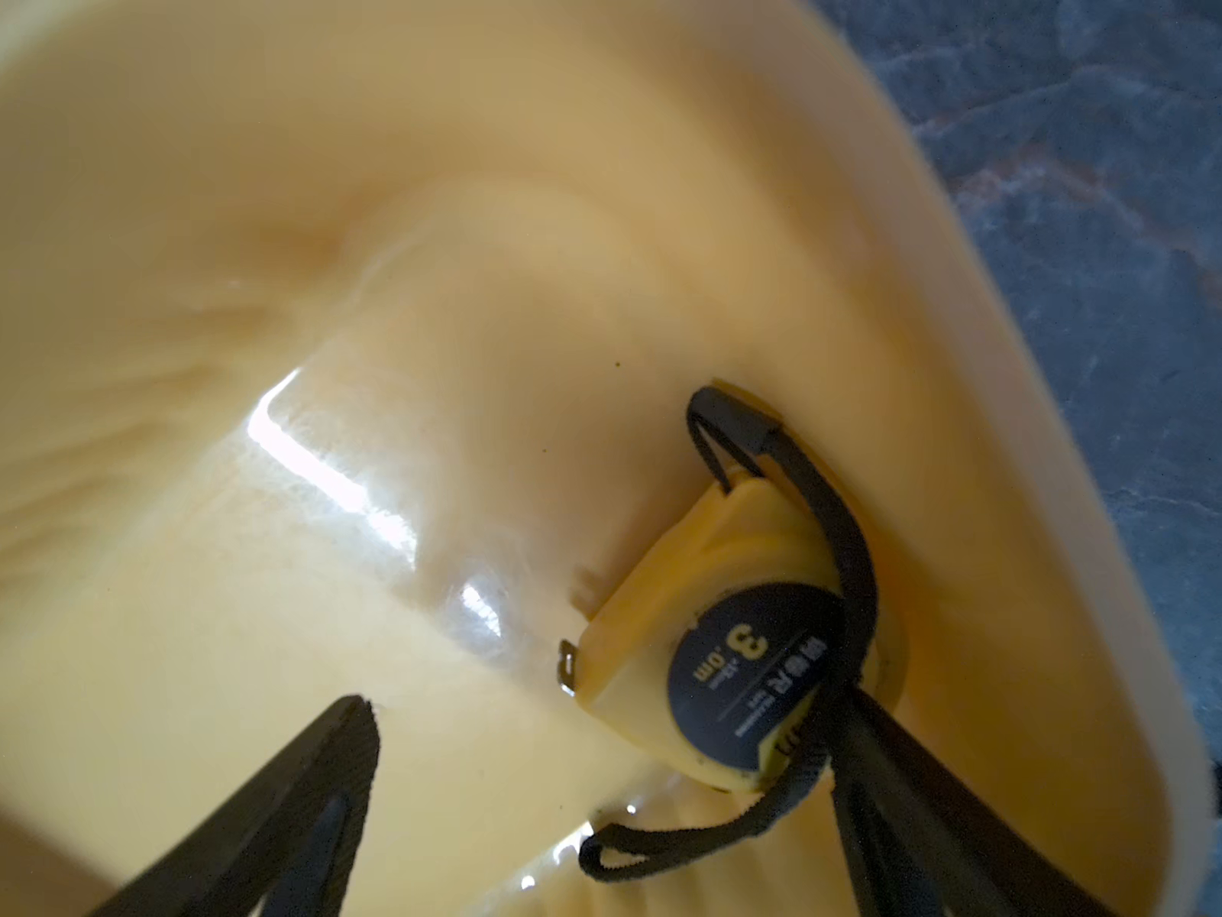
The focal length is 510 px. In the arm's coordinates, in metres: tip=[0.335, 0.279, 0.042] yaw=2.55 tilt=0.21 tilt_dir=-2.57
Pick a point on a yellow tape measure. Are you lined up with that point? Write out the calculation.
Yellow tape measure: pixel (738, 674)
Spot straight below the gripper: (597, 721)
Gap right in the picture ≈ 0.026 m
Gap up in the picture ≈ 0.011 m
Picture right, in the arm's axes = (cos(yaw), sin(yaw)) = (cos(2.55), sin(2.55)) = (-0.830, 0.558)
Picture up, in the arm's axes = (-sin(yaw), cos(yaw)) = (-0.558, -0.830)
Move = gap right × picture right + gap up × picture up = 0.026 × (-0.830, 0.558) + 0.011 × (-0.558, -0.830) = (-0.028, 0.005) m
Target = tip + move = (0.335, 0.279) + (-0.028, 0.005) = (0.307, 0.284) m
Length of the move = √((-0.028)² + 0.005²) = 0.028 m
Lined up (within 0.02 m)? 0.028 ≥ 0.02, so no
